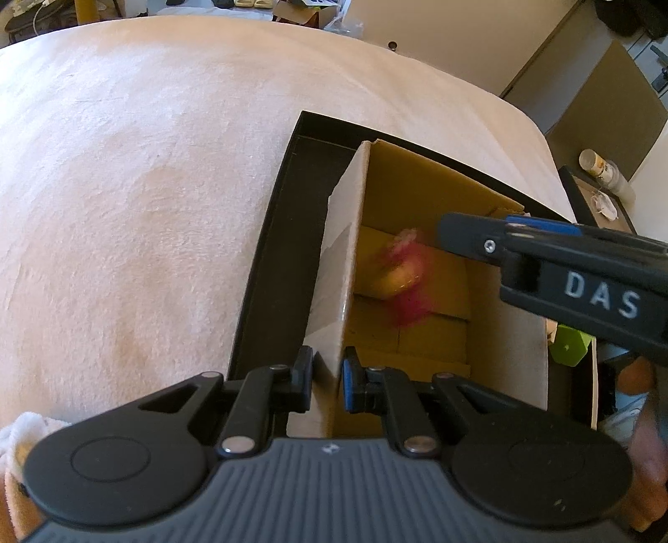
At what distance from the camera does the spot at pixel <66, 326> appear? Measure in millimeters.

roughly 177 mm

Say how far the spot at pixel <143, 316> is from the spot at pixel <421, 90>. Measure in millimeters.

roughly 485 mm

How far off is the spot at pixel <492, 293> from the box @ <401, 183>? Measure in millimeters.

roughly 115 mm

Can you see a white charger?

no

